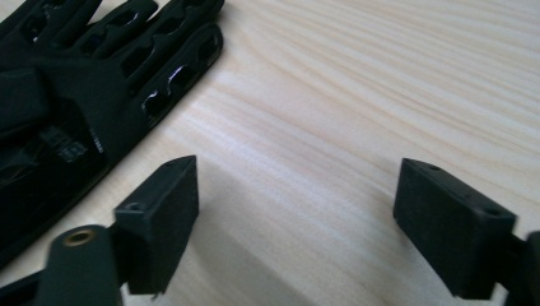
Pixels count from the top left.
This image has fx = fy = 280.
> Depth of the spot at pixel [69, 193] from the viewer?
About 107 mm
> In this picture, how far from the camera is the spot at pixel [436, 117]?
About 129 mm
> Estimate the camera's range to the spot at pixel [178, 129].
About 124 mm
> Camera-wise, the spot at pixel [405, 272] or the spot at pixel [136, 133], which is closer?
The spot at pixel [405, 272]
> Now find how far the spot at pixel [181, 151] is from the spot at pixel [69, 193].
About 45 mm
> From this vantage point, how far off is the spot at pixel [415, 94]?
About 135 mm
